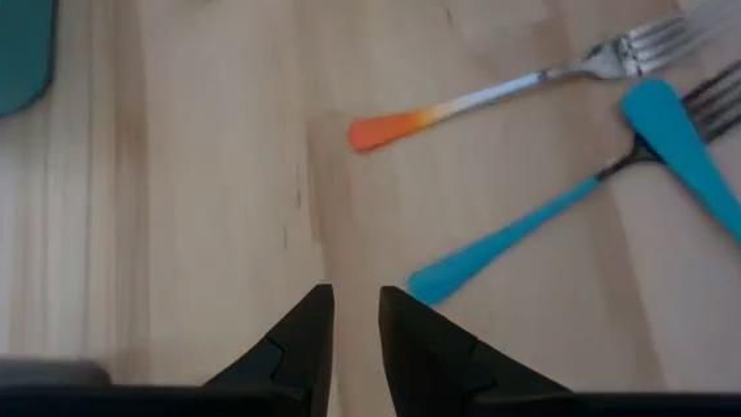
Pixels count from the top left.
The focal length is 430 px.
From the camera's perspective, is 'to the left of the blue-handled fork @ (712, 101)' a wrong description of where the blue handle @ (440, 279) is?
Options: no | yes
no
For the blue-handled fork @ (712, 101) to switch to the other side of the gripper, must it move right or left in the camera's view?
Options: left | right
left
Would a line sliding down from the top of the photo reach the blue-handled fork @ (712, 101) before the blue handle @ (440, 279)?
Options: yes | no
yes
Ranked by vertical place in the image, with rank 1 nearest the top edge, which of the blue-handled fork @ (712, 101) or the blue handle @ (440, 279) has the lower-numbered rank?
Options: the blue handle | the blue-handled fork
the blue-handled fork
